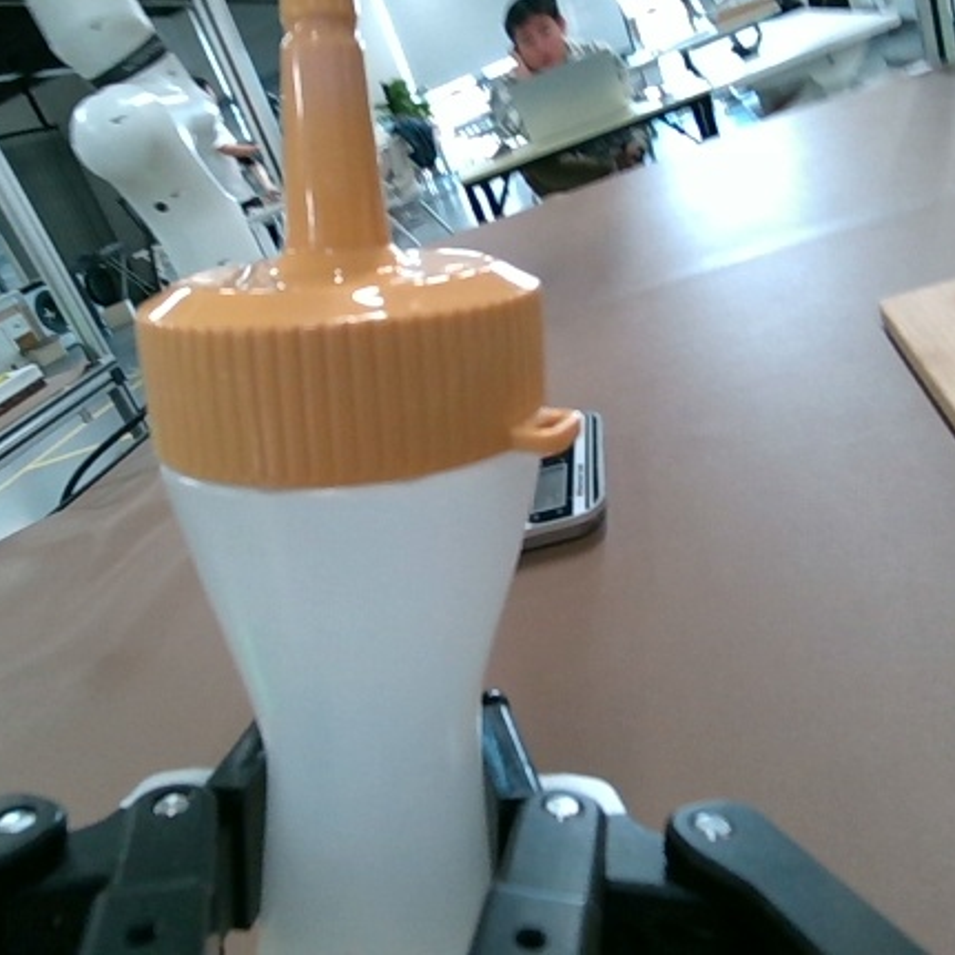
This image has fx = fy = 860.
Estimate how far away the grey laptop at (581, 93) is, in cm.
249.6
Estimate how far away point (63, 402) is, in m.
1.860
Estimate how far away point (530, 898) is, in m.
0.092
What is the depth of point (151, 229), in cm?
103.9
